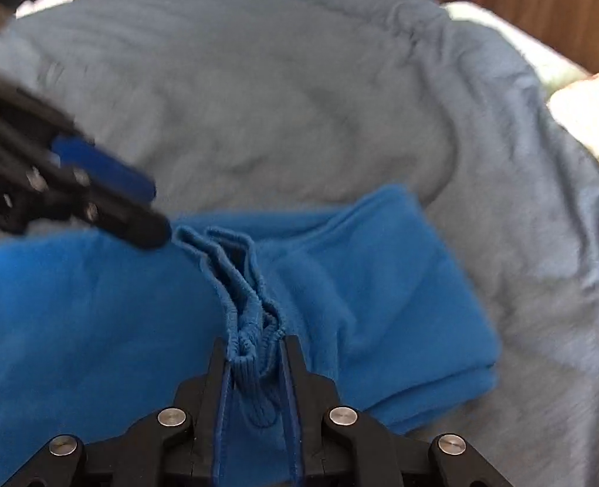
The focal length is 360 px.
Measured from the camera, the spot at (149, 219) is 0.136 m away.
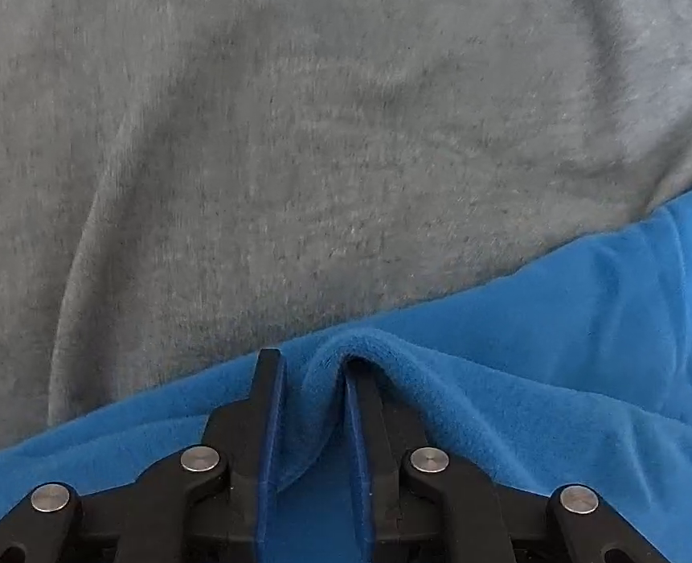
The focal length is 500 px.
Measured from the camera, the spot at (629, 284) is 0.146 m away.
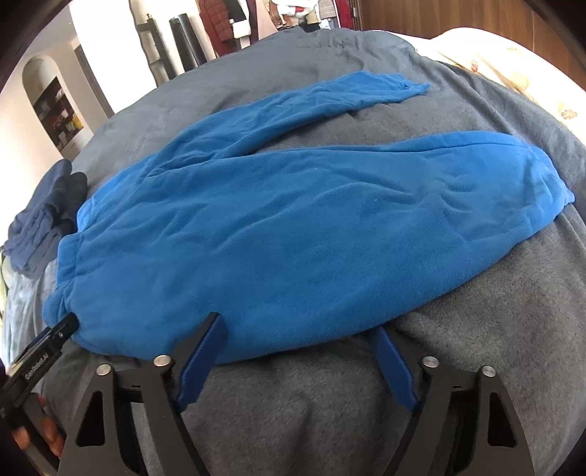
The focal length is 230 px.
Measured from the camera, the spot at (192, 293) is 0.124 m away.
